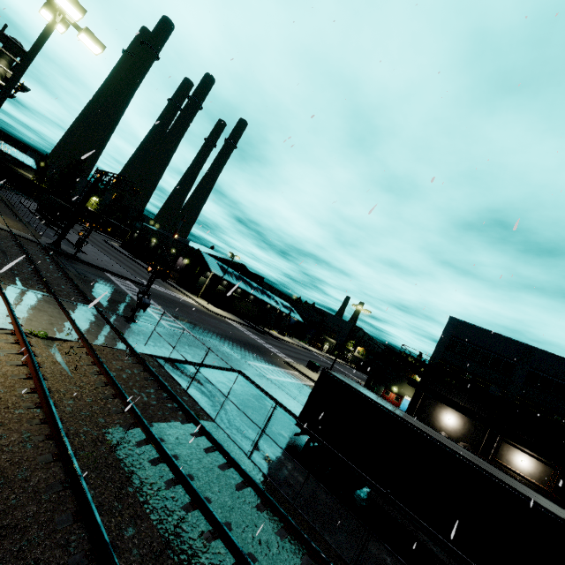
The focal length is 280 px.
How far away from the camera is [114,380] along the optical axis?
9570 mm

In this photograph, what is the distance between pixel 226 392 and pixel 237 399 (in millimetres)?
724

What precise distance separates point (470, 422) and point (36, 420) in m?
39.6

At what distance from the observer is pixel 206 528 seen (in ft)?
20.1

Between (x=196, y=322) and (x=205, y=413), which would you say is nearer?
(x=205, y=413)

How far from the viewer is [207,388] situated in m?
14.4

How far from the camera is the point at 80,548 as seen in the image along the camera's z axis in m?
4.56

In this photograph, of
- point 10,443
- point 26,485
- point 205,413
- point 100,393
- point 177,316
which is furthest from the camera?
point 177,316

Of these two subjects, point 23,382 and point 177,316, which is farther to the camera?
point 177,316

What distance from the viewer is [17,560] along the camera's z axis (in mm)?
4035

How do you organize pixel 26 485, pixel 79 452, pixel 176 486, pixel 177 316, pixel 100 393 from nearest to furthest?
pixel 26 485
pixel 79 452
pixel 176 486
pixel 100 393
pixel 177 316

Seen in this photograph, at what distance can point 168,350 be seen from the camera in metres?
16.0

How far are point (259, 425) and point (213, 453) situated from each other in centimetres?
542

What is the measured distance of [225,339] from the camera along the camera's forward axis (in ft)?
95.5

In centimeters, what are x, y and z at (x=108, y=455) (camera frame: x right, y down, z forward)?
(-417, 414, 675)

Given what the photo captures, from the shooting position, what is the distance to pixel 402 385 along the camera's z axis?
44.2 m

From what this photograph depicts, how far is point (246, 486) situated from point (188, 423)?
117 inches

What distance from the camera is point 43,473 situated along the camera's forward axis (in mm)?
5438

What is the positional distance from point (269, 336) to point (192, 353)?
3695 cm

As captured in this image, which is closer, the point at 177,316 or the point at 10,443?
the point at 10,443

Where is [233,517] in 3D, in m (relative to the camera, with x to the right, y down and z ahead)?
(-1.18, 5.67, 6.81)

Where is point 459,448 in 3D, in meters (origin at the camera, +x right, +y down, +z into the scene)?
(6.90, 6.45, 11.02)

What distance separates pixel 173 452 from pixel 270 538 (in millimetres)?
3314
